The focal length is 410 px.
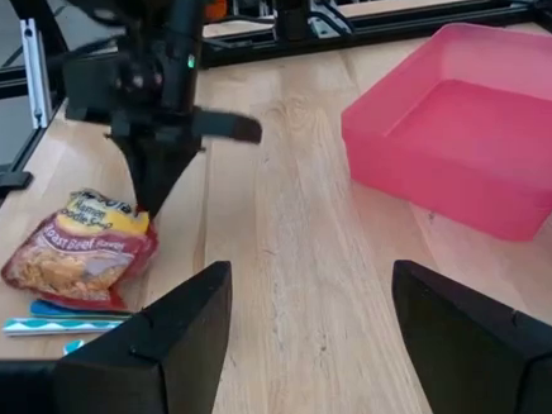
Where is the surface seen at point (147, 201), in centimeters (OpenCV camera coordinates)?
(-10.9, -0.4, 34.7)

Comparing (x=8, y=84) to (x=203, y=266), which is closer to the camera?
(x=203, y=266)

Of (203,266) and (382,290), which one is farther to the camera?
(203,266)

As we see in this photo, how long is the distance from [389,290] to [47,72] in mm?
563

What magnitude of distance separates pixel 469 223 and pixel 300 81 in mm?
310

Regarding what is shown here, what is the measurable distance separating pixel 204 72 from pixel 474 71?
368mm

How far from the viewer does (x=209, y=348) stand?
0.08 m

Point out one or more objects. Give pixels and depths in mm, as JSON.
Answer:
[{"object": "packet", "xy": [74, 255], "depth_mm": 327}]

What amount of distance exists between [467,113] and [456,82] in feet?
0.23

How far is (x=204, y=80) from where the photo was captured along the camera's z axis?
59.4 cm

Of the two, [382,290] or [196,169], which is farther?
[196,169]

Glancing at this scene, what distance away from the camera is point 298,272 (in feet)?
1.09

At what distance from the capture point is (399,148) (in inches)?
13.41

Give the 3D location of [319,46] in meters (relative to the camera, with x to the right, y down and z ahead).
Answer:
(0.065, -0.241, 0.616)

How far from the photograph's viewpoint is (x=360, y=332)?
0.29 meters

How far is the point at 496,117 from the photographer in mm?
454

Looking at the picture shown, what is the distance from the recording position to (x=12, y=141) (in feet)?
6.86

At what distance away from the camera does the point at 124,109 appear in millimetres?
296
